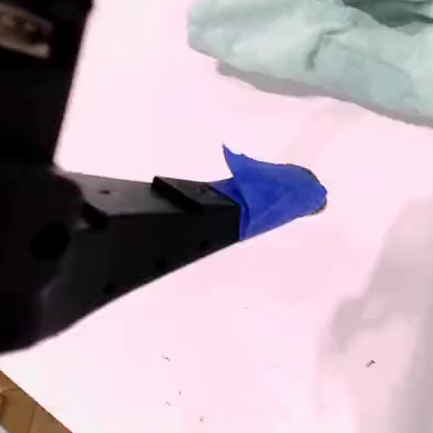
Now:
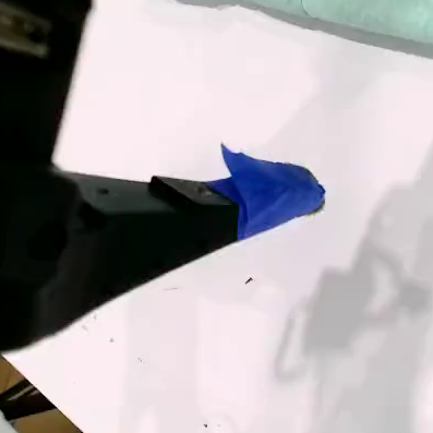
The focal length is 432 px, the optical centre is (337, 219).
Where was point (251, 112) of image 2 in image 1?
[348, 160]
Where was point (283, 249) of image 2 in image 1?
[408, 317]
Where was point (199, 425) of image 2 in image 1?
out of view
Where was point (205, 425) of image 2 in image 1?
out of view
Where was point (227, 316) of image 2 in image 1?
[339, 389]
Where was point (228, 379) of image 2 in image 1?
out of view
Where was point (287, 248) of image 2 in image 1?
[414, 316]
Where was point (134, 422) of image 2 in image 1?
out of view
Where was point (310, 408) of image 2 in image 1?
out of view
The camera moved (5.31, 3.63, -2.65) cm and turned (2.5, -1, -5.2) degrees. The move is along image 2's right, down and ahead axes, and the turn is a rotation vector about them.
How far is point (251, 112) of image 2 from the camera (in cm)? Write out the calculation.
Match in image 1: (348, 160)
Lens distortion: small
With the camera's turn undone = (348, 160) rotated by (-2.5, 1, 5.2) degrees = (360, 181)
Shift in x = 360 - 251 = 109 px
Pixels from centre = 360 - 337 = 23 px
Depth = (focal length * move right - pixels from centre * move ahead) / shift = (432 * 5.31 - 23 * (-2.65)) / 109 = (2293.92 - (-60.95)) / 109 = 2354.87 / 109 = 21.6 cm
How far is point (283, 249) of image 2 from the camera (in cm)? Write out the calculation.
Match in image 1: (408, 317)
Lens distortion: small
With the camera's turn undone = (408, 317) rotated by (-2.5, 1, 5.2) degrees = (406, 344)
Shift in x = 406 - 283 = 123 px
Pixels from centre = 406 - 337 = 69 px
Depth = (focal length * move right - pixels from centre * move ahead) / shift = (432 * 5.31 - 69 * (-2.65)) / 123 = (2293.92 - (-182.85)) / 123 = 2476.77 / 123 = 20.1 cm
